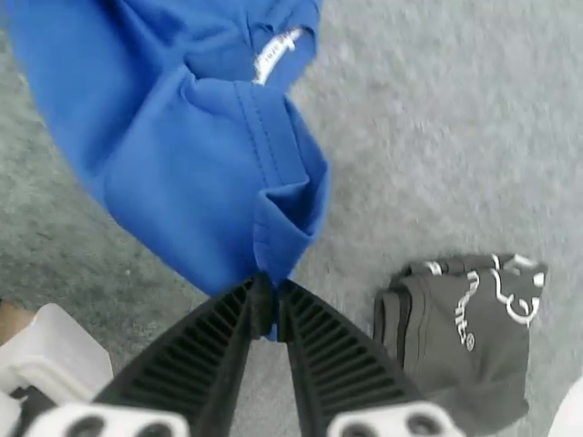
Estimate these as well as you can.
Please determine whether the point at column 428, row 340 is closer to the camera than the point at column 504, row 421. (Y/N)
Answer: Y
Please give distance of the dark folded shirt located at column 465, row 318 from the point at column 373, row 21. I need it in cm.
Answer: 23.5
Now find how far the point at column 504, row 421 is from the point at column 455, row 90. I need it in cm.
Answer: 28.4
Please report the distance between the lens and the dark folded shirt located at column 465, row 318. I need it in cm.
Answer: 32.9
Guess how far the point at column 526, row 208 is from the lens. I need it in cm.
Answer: 37.1
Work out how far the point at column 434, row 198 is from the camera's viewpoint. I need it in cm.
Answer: 32.1
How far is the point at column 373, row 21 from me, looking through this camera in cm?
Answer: 28.6
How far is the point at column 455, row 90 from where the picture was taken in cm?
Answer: 32.3
